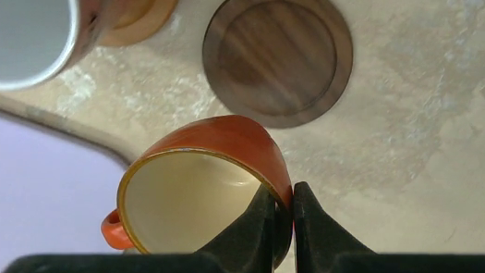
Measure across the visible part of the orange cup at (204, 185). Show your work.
Actual size ~ 6.0 cm
Endpoints: (122, 178), (292, 193)
Apparent size = sqrt((292 - 122)**2 + (193 - 178)**2) = 171 px
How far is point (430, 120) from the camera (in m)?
0.246
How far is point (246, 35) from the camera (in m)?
0.210
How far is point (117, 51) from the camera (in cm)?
21.9
